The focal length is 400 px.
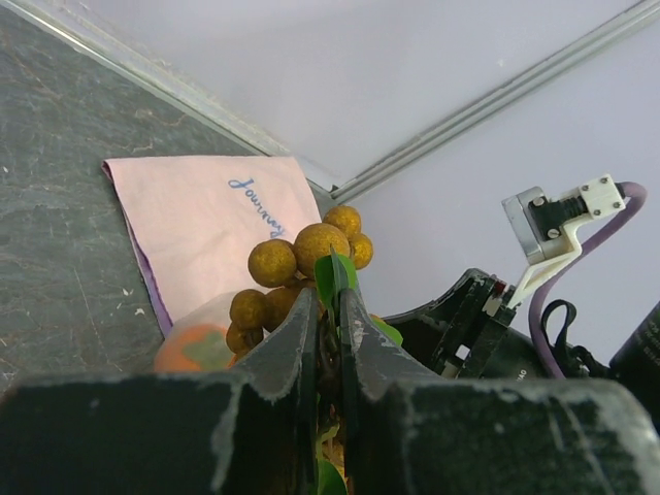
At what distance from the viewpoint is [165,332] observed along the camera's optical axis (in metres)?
0.44

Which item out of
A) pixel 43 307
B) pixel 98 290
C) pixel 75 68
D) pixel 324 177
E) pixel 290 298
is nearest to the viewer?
pixel 290 298

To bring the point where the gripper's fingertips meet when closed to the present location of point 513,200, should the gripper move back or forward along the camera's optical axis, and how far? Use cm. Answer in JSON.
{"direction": "forward", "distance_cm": 7.9}

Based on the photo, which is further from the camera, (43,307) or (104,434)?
(43,307)

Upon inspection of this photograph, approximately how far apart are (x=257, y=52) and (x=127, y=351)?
0.48 metres

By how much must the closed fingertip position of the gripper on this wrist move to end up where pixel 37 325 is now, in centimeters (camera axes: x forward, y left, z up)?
(19.4, 25.5, -4.9)

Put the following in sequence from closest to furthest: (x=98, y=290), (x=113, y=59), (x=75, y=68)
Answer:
(x=98, y=290), (x=75, y=68), (x=113, y=59)

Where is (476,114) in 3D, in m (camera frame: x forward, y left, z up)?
(0.839, -0.294, 0.276)

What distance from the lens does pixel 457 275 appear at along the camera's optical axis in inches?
30.93

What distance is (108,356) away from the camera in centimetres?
37.9

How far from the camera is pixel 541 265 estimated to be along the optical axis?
0.22 m

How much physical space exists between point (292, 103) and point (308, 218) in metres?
0.21

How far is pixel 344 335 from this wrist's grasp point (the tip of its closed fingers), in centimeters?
4.8

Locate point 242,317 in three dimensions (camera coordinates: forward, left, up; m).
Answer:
(0.186, 0.043, -0.032)

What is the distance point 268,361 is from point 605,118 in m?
0.84

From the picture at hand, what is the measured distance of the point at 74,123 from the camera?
0.46m

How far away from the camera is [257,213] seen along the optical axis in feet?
2.06

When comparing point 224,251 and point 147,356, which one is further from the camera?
point 224,251

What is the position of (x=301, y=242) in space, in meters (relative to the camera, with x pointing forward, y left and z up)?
(0.186, 0.016, 0.002)

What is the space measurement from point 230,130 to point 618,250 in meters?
0.69

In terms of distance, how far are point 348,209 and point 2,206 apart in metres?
0.34

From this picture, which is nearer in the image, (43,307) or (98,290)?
(43,307)

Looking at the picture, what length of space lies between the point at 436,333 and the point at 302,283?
3.90 inches

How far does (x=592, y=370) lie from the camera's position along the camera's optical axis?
0.21 metres

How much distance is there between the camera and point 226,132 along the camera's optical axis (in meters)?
0.71

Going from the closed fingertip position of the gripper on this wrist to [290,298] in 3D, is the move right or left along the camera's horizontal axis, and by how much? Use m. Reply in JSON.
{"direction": "left", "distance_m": 0.019}

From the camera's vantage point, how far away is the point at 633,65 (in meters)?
0.71
